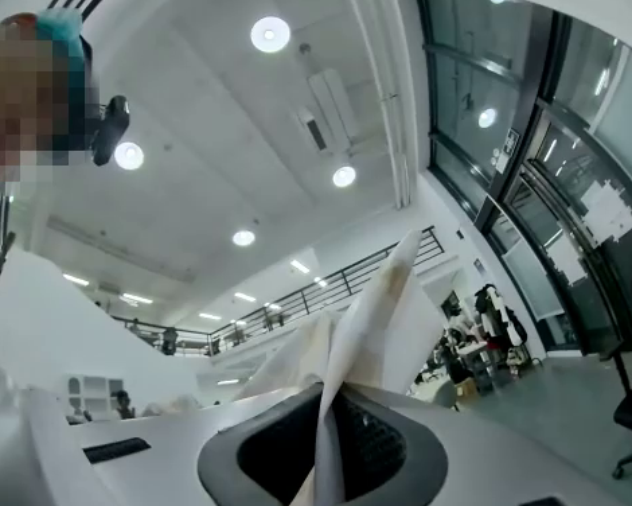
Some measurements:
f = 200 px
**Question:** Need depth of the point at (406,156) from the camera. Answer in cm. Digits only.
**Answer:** 409.6

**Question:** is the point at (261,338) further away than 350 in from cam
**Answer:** no

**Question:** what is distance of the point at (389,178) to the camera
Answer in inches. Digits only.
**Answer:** 206.6

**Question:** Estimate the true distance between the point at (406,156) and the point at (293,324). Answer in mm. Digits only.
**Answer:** 4700

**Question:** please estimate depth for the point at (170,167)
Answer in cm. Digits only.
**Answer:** 400.3

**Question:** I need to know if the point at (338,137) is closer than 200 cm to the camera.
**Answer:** no

